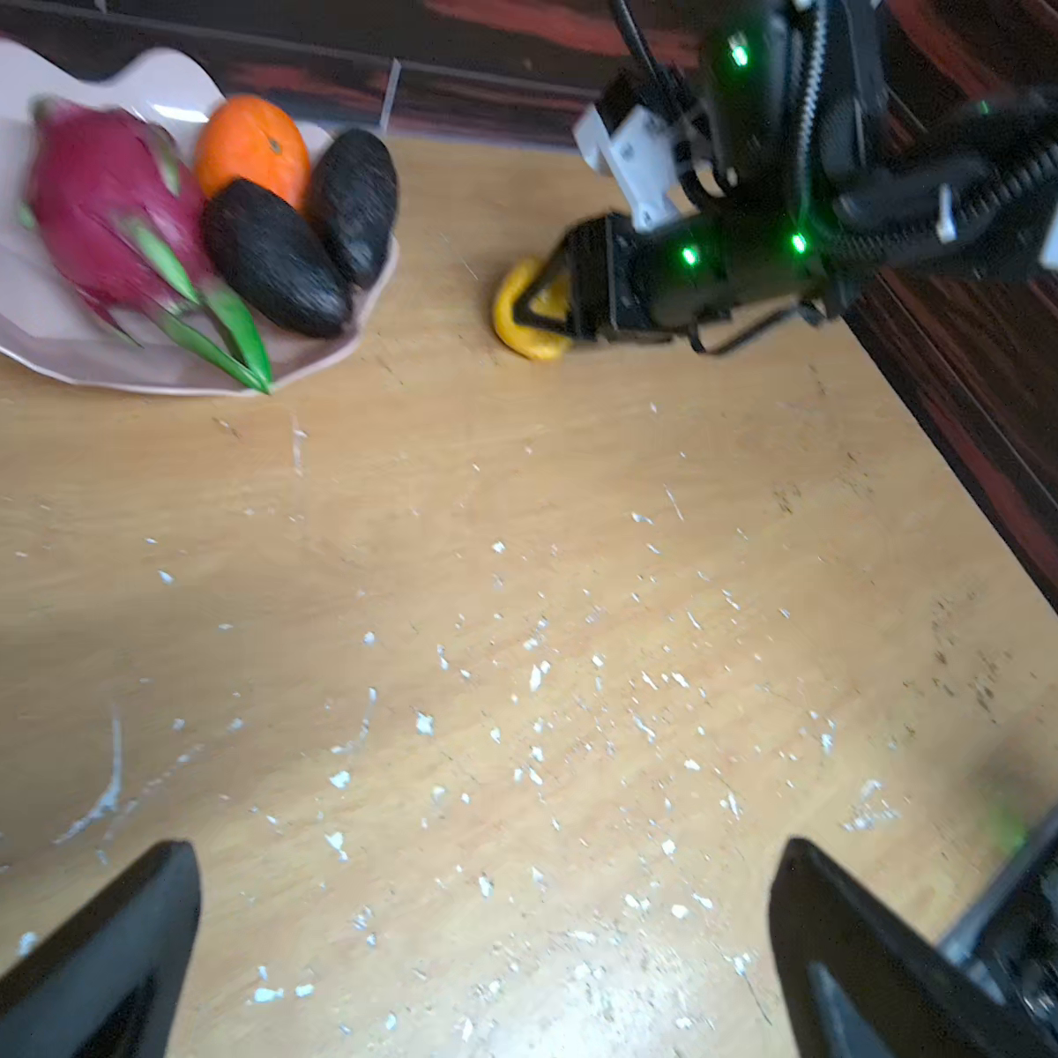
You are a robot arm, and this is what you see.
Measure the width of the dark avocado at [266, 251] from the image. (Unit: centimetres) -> 4.8 centimeters
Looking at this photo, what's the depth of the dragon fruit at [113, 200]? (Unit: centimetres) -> 28.0 centimeters
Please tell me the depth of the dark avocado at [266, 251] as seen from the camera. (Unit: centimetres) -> 29.4 centimeters
